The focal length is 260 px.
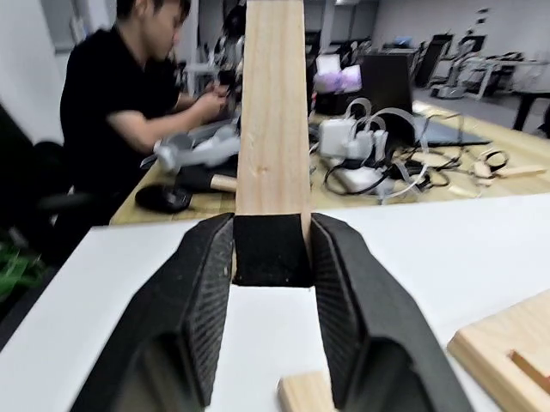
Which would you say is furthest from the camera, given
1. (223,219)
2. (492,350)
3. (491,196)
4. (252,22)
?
(491,196)

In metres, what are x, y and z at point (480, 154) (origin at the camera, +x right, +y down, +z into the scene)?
(0.559, -0.155, 0.702)

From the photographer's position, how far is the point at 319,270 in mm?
80

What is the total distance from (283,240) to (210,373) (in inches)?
1.77

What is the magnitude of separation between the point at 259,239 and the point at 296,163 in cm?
3.4

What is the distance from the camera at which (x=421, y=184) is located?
534 millimetres

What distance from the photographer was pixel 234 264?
93mm

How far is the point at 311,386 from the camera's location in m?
0.21

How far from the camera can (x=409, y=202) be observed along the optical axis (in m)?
0.50

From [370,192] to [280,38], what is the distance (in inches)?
17.88

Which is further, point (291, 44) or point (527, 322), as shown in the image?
point (527, 322)

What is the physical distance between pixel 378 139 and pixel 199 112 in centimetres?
56.8

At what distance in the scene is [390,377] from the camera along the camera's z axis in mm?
50

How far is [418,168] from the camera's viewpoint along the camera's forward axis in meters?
0.56

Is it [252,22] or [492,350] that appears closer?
[252,22]

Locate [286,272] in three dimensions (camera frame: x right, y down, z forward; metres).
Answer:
(0.005, 0.021, 0.090)

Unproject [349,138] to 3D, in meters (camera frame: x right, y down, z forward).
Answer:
(0.167, -0.163, 0.571)

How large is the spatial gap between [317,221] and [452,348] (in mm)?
255

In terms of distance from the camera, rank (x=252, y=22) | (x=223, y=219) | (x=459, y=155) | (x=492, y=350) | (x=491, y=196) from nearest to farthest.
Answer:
(x=223, y=219) → (x=252, y=22) → (x=492, y=350) → (x=491, y=196) → (x=459, y=155)

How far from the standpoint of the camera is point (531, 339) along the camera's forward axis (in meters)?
0.23

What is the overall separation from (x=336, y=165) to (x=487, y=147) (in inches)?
19.86

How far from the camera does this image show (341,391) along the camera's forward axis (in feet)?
0.20
